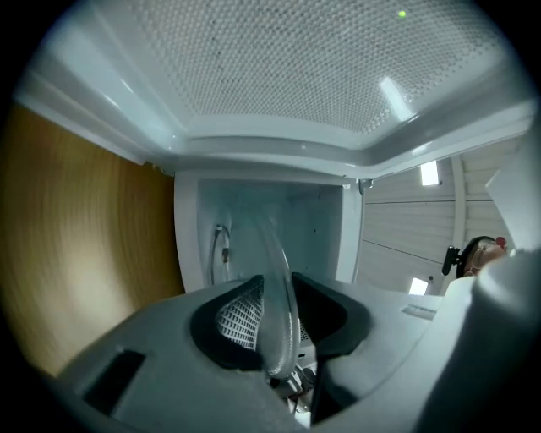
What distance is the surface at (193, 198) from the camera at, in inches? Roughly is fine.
4in.
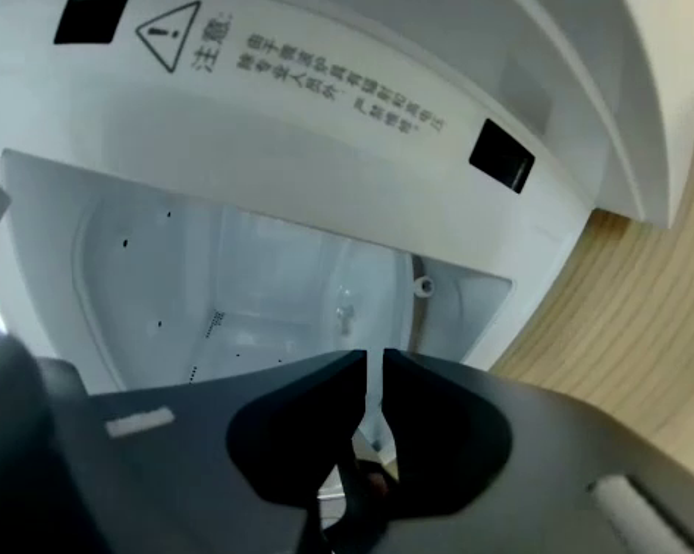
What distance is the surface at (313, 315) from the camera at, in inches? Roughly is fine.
14in.
